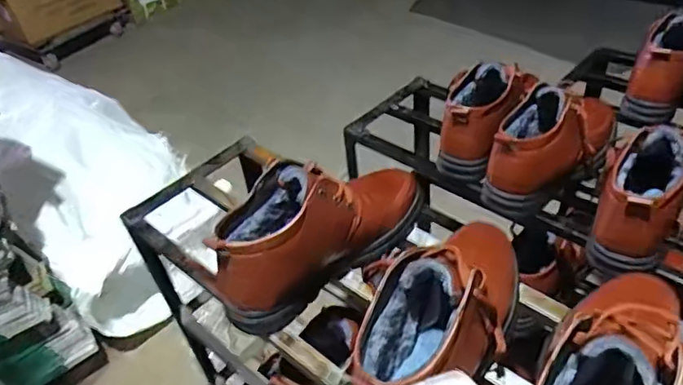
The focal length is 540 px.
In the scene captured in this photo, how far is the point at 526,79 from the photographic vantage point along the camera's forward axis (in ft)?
2.80

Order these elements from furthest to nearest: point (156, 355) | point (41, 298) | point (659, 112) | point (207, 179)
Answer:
point (156, 355) > point (41, 298) > point (659, 112) > point (207, 179)

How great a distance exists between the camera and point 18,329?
63.48 inches

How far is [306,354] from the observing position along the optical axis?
592mm

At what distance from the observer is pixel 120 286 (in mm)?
1855

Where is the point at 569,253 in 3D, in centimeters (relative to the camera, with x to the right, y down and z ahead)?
(36.2, 9.7, 86.0)

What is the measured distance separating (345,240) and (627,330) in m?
0.30

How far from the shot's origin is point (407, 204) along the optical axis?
2.252ft

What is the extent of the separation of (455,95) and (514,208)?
0.662 ft

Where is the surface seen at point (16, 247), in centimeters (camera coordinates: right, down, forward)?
(-93.7, 15.9, 156.1)

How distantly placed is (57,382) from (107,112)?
1.11 metres

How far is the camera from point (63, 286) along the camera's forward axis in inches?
68.42

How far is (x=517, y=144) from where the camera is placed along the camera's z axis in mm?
738

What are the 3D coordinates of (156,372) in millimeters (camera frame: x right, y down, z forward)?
(-622, 602, 1814)

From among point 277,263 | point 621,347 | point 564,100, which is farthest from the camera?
point 564,100

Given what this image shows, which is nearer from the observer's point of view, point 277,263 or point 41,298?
point 277,263

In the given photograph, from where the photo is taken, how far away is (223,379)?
1120 mm

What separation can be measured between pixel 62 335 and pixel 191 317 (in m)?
1.02

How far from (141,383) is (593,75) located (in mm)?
1630

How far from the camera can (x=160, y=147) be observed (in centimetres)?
238.5

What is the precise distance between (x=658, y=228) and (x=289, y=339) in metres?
0.47

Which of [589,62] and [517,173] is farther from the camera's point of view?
[589,62]

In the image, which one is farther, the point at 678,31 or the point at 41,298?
the point at 41,298
